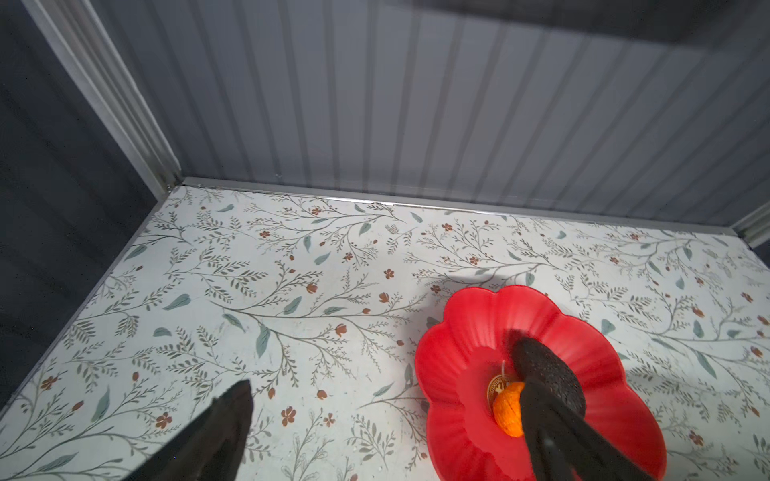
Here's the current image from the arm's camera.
After a pan to centre the orange round that stops halfway, on which side of centre does the orange round remain, right or left?
(a) right
(b) left
(a) right
To set a cup down right next to the orange round, which side of the image should it go on, left or right?
(a) right
(b) left
(a) right
